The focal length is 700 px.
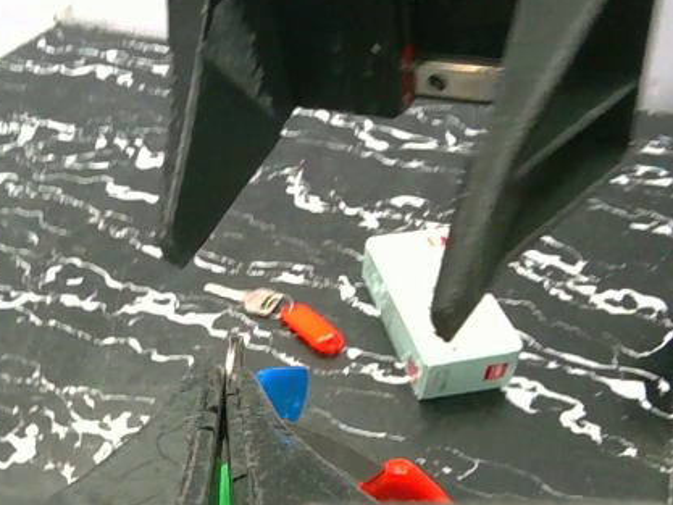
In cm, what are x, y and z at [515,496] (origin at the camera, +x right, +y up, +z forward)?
(8.8, -12.2, 35.7)

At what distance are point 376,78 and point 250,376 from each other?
0.11m

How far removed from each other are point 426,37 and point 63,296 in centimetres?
33.8

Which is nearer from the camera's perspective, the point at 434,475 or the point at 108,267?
the point at 434,475

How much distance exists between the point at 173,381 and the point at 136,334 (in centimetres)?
4.9

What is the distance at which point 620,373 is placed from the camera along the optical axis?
42.5cm

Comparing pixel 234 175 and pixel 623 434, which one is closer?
pixel 234 175

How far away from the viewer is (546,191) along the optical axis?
0.18m

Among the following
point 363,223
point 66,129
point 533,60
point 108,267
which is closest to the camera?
point 533,60

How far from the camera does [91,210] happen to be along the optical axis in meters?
0.53

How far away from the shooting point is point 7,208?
533 mm

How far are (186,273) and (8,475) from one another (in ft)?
0.60

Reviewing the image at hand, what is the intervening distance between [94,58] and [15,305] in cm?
41.2

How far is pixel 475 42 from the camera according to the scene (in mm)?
200

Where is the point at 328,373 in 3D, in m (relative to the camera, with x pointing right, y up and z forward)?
(-0.006, -0.072, 0.414)

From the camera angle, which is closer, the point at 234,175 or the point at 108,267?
the point at 234,175

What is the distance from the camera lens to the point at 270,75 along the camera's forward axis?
214 millimetres

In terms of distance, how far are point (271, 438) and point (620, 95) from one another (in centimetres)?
12.8

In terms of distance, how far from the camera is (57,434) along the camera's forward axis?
1.198ft

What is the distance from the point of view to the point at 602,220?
0.55 m

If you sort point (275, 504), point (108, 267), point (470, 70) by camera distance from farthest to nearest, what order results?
point (108, 267)
point (470, 70)
point (275, 504)

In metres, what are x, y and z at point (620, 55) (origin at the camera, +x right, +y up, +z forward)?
(0.064, 0.045, 0.174)

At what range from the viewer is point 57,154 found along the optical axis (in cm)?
60.2
